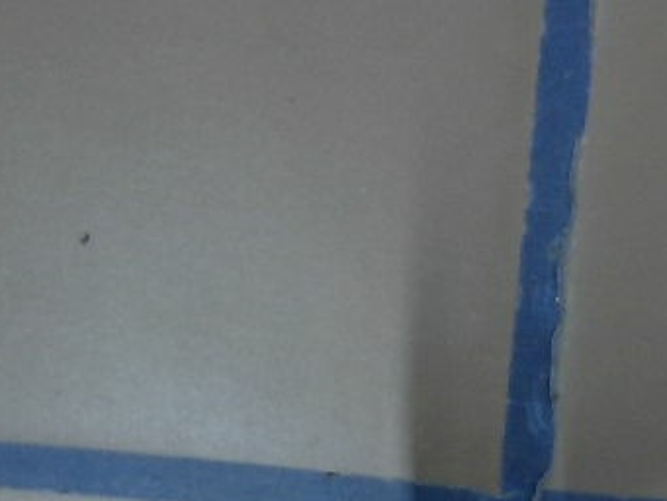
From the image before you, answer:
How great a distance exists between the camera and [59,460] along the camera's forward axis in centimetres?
19.4

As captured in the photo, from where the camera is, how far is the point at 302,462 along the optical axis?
7.43 inches

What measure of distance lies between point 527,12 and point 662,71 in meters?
0.029

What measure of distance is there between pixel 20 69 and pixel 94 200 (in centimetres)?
3.1

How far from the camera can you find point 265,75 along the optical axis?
185 millimetres

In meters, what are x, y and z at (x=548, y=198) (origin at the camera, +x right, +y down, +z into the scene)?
(0.043, -0.010, 0.180)

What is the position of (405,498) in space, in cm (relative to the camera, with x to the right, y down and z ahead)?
(1.5, 5.2, 18.6)

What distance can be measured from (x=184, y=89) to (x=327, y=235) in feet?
0.136

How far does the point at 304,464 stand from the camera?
0.189 m

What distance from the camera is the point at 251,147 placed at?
0.186 metres

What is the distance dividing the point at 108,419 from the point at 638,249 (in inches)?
4.52

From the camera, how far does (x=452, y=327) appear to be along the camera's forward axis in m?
0.183

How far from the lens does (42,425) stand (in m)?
0.195

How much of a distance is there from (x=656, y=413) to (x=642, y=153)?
0.052 metres

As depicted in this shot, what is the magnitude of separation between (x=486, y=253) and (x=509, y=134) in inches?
0.95

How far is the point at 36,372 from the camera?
19.4 centimetres

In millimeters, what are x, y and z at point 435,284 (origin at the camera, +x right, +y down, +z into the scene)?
(21, 7, 183)

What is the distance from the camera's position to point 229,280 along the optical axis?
188 millimetres
